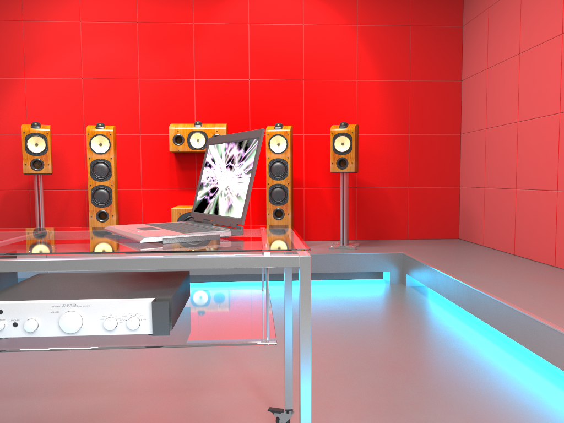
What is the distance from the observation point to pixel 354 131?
4001 millimetres

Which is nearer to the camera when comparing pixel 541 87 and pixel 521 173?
pixel 541 87

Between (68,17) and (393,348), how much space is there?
13.0 ft

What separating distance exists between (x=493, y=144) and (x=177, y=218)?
2652mm

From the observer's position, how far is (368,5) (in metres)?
4.50

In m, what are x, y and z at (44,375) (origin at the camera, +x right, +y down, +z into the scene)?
(-1.02, 0.71, 2.11)

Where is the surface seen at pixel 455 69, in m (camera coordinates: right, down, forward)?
(1.63, -1.33, 4.59)

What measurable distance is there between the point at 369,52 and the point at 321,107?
0.68 meters

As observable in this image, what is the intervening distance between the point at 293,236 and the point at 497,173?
3.19m

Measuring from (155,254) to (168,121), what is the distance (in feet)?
4.28

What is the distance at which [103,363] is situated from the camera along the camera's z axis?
224 centimetres

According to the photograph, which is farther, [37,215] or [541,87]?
[37,215]

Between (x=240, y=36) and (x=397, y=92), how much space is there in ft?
5.06

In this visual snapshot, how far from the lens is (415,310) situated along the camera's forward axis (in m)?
3.11

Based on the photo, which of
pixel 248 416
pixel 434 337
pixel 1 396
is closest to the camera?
pixel 248 416

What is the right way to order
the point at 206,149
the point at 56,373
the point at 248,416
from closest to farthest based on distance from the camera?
the point at 206,149, the point at 248,416, the point at 56,373

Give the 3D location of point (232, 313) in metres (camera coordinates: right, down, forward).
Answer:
(-0.13, 0.28, 1.32)

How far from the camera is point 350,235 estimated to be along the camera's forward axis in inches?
183

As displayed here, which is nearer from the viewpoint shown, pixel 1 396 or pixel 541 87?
pixel 1 396

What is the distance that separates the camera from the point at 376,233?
465 centimetres

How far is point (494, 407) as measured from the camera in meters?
1.79

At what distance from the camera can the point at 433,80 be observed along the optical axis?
4590mm

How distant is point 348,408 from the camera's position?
1.79 metres
